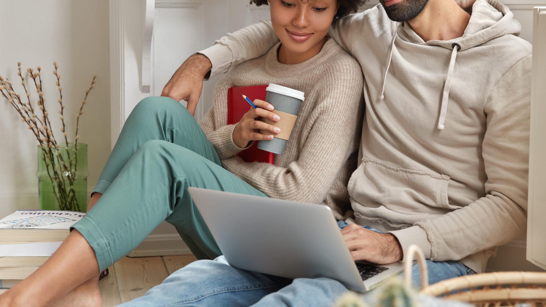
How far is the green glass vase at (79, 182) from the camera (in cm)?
219.3
